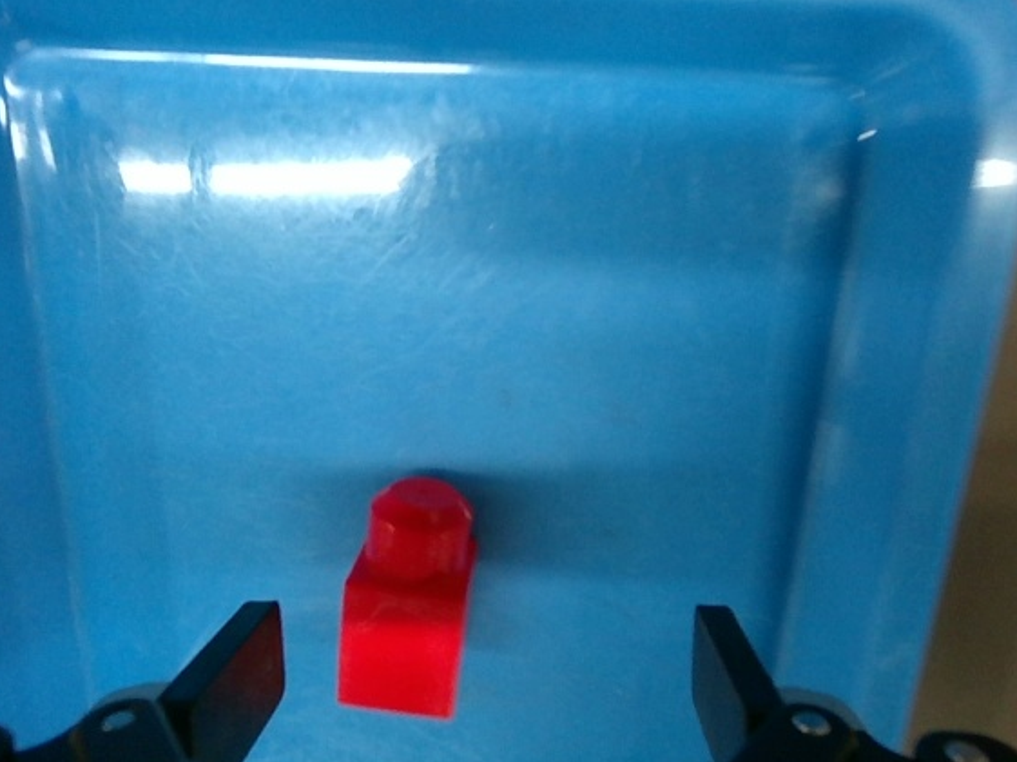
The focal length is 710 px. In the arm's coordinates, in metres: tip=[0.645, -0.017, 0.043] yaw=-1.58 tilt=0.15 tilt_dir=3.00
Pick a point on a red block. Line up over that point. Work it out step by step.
Red block: pixel (406, 586)
Going straight down, the gripper lands at: (499, 557)
Gap right in the image ≈ -0.021 m
Gap up in the image ≈ 0.008 m, ignoring height (the point only appears below the landing spot because of the viewpoint)
Image right, in the arm's axes = (cos(yaw), sin(yaw)) = (cos(-1.58), sin(-1.58)) = (-0.009, -1.000)
Image up, in the arm's axes = (-sin(yaw), cos(yaw)) = (1.000, -0.009)
Move = gap right · image right + gap up · image up = -0.021 · (-0.009, -1.000) + 0.008 · (1.000, -0.009) = (0.008, 0.021) m
New position = tip + move = (0.645, -0.017) + (0.008, 0.021) = (0.653, 0.004) m
Distance to move = √(0.008² + 0.021²) = 0.022 m
Lined up before moving (within 0.02 m)? 0.022 ≥ 0.02, so no
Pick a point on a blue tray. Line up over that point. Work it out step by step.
Blue tray: pixel (620, 236)
Going straight down, the gripper lands at: (499, 557)
Gap right in the image ≈ 0.034 m
Gap up in the image ≈ 0.092 m
Image right, in the arm's axes = (cos(yaw), sin(yaw)) = (cos(-1.58), sin(-1.58)) = (-0.009, -1.000)
Image up, in the arm's axes = (-sin(yaw), cos(yaw)) = (1.000, -0.009)
Move = gap right · image right + gap up · image up = 0.034 · (-0.009, -1.000) + 0.092 · (1.000, -0.009) = (0.092, -0.035) m
New position = tip + move = (0.645, -0.017) + (0.092, -0.035) = (0.737, -0.052) m
Distance to move = √(0.092² + (-0.035)²) = 0.098 m
Lined up before moving (within 0.02 m)? 0.098 ≥ 0.02, so no
